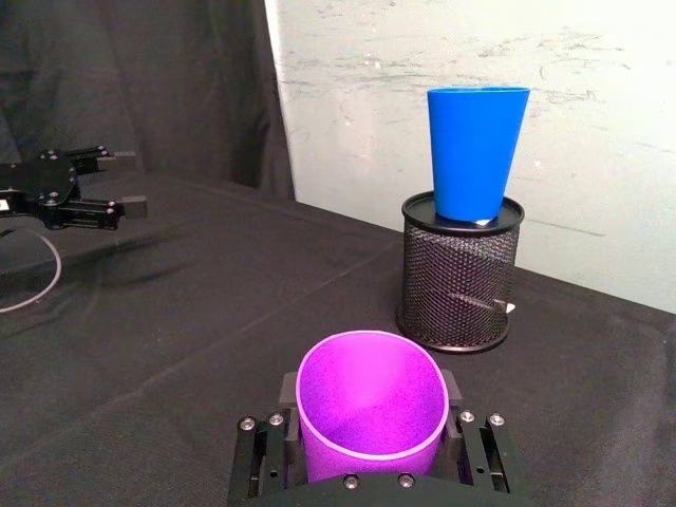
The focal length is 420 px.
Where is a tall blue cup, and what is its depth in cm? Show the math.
Position in the image: (475, 121)
Edge pixels: (478, 88), (478, 220)
Span in the image = 220 − 88 = 132 px
Real span ≈ 8.3 cm
Depth = focal length × real span / span in the image = 420 × 8.3 / 132 = 26.4 cm
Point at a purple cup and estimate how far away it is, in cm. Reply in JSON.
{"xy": [372, 395], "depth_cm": 16.8}
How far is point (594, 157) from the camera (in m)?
0.570
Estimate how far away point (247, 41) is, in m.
0.908
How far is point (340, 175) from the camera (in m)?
0.957
